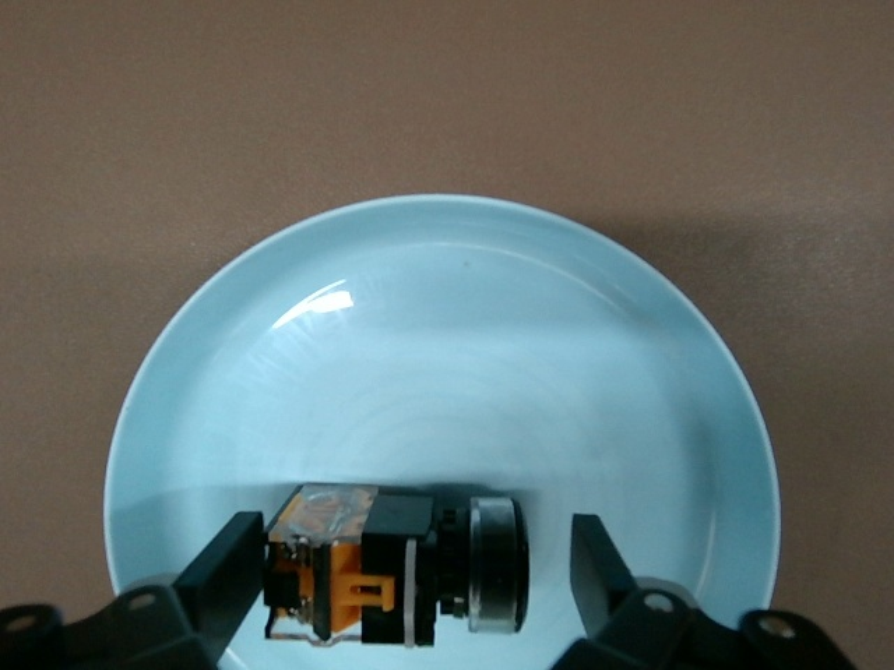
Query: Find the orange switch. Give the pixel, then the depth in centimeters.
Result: (397,567), 13.3 centimetres
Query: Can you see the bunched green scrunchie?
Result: nope
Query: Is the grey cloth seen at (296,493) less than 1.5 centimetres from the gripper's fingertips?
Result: The camera can't see the grey cloth from here.
